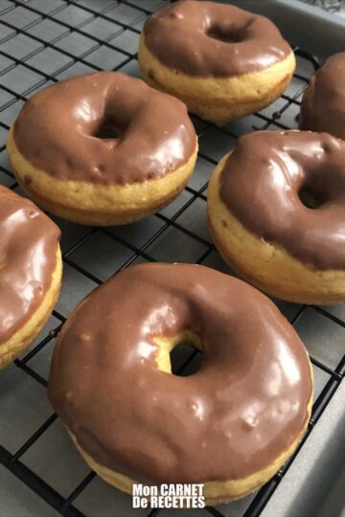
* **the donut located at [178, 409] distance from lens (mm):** 263
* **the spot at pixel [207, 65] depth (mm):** 365
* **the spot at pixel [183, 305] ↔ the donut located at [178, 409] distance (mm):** 38
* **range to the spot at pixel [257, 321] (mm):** 283
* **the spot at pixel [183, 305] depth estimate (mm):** 288
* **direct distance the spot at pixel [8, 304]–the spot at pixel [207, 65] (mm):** 141
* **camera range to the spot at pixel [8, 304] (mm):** 283
